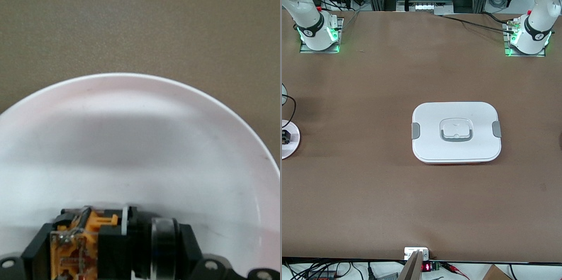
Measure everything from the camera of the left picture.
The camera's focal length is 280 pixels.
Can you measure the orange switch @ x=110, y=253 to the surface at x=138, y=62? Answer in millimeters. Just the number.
100
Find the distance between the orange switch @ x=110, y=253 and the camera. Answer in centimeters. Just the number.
13.4
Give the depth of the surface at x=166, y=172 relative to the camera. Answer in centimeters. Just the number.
15.8
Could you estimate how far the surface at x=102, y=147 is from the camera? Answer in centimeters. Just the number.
15.2
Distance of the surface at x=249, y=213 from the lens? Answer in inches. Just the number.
6.3
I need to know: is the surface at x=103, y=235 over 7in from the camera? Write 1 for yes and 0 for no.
0
